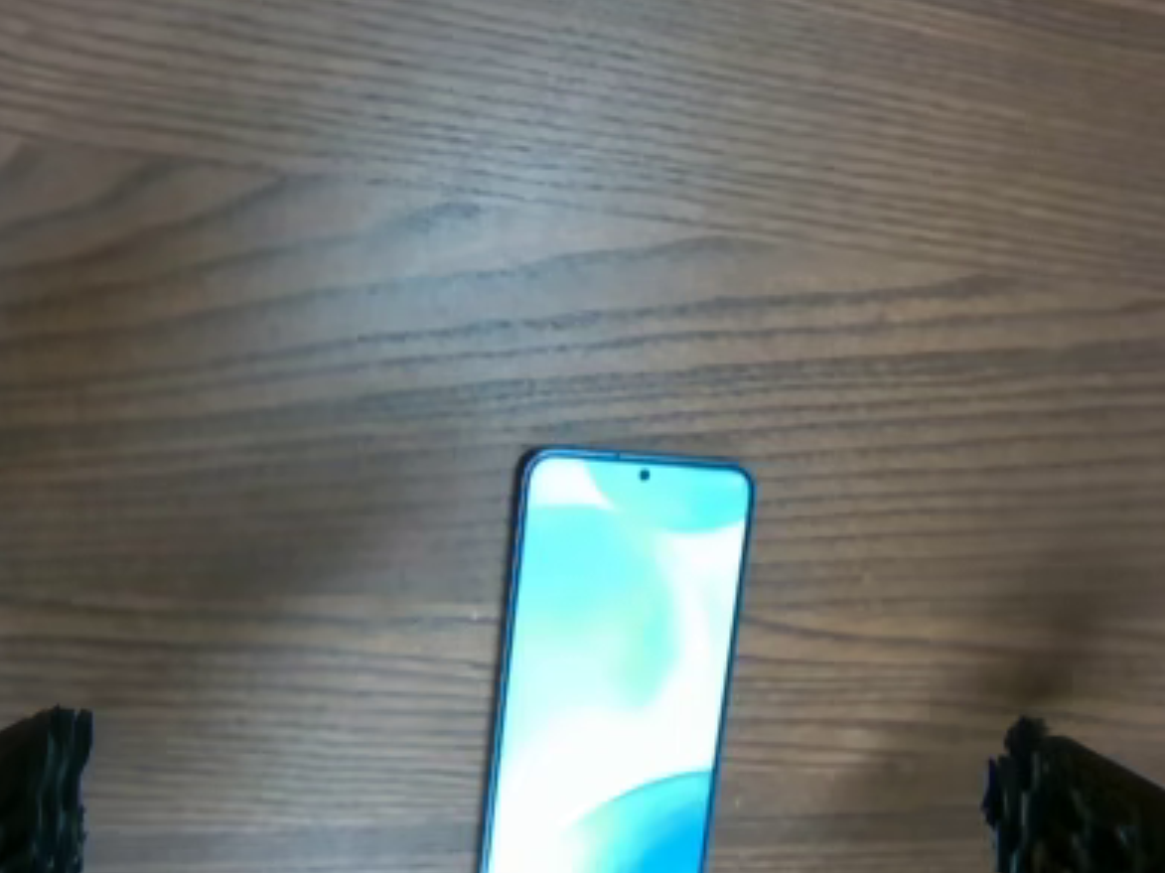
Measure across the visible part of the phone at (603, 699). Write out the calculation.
Actual size ≈ 7.4 cm
Edge pixels: (501, 689), (723, 712)
Size in the image = √((723 − 501)² + (712 − 689)²) = 223 px
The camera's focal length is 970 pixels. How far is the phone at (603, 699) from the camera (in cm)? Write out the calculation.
Depth = focal length × actual size / size in the image = 970 × 7.4 / 223 = 32.2 cm
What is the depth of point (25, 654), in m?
0.27
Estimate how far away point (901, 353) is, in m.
0.32
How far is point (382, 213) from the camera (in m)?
0.27
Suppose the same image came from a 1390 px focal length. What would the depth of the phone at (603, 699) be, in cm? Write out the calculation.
Depth = focal length × actual size / size in the image = 1390 × 7.4 / 223 = 46.1 cm
